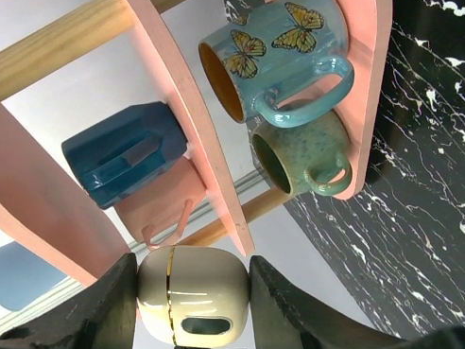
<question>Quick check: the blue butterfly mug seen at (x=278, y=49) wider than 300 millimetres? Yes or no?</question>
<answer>No</answer>
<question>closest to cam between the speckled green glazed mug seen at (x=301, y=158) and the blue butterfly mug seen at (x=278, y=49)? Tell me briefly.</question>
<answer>The blue butterfly mug, by the look of it.</answer>
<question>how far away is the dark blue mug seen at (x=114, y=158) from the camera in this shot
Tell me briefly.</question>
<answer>Depth: 323 millimetres.</answer>
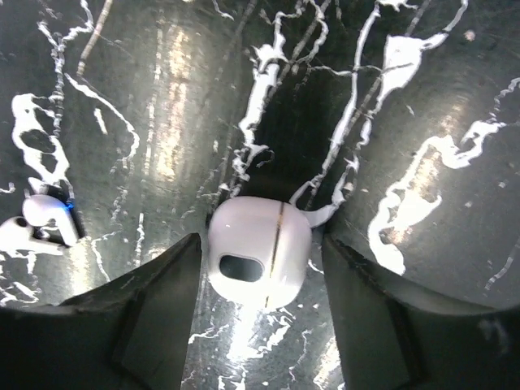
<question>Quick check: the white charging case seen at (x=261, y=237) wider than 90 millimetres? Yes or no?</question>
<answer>No</answer>
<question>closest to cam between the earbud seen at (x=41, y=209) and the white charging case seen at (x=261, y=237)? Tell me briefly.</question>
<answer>The white charging case, by the look of it.</answer>
